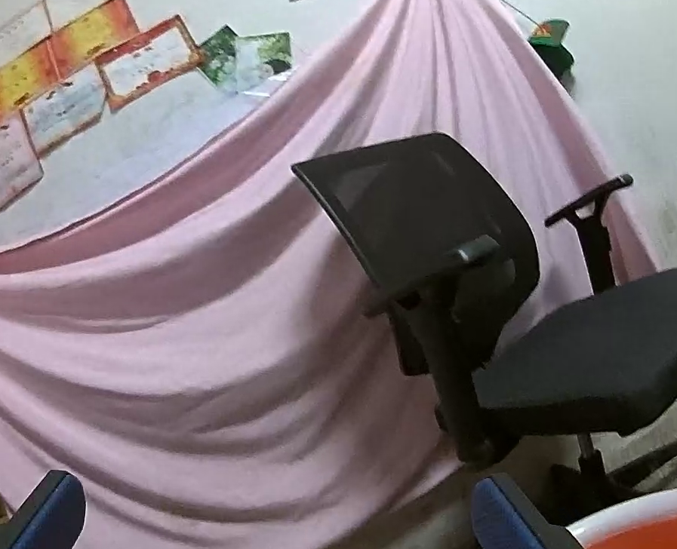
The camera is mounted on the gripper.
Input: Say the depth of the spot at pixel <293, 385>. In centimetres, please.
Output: About 97.4 cm.
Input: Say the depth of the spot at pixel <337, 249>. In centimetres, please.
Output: About 103.1 cm.
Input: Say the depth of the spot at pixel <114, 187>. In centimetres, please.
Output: About 106.8 cm.
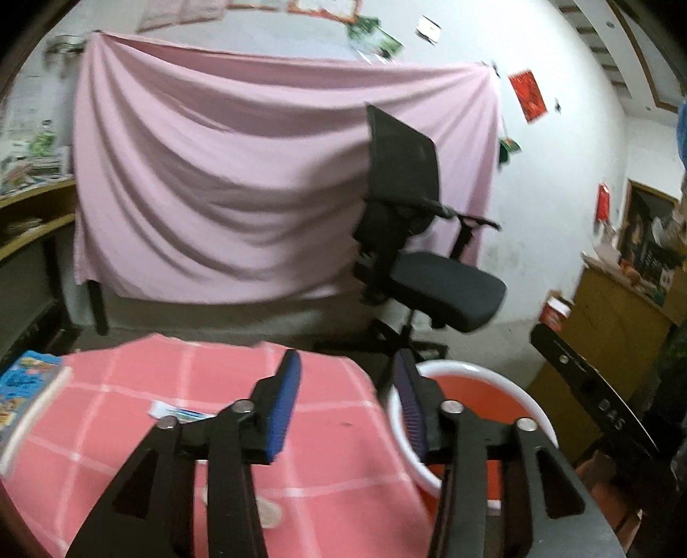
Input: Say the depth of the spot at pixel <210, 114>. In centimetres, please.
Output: About 67.2 cm.
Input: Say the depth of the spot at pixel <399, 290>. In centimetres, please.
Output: About 66.2 cm.
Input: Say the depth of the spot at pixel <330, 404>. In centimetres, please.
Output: About 27.7 cm.
